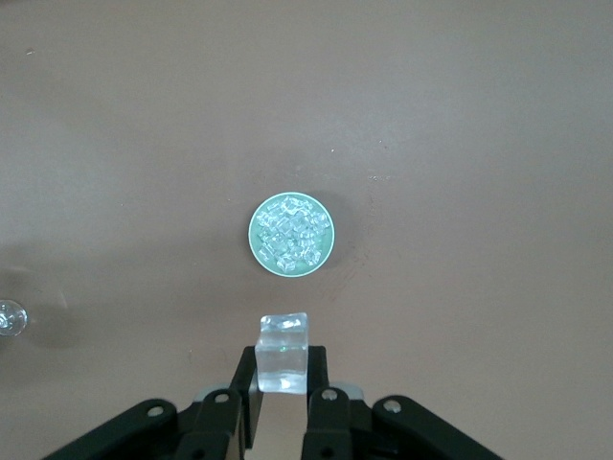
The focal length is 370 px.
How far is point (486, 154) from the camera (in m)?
0.609
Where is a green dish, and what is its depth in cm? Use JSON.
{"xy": [291, 235], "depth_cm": 59.2}
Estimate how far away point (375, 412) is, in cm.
10.9
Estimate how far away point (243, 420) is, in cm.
12.2
